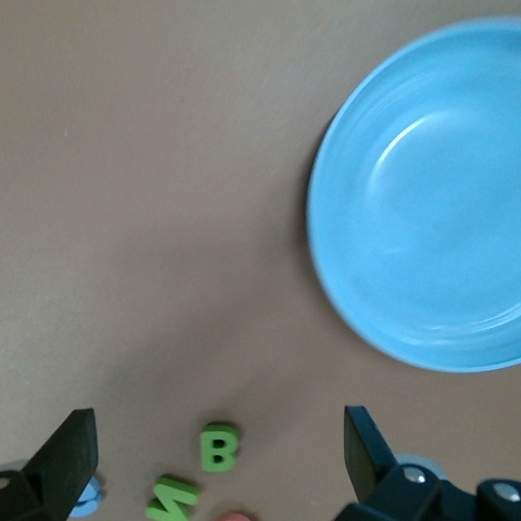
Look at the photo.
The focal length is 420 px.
> Which way should the blue plate located at (452, 192) slide to get farther from the centre of the photo, right or left?
[A] left
[B] right
B
> To look directly at the blue plate located at (452, 192), should a person sharing the camera's viewpoint turn right or left?
[A] left
[B] right
B
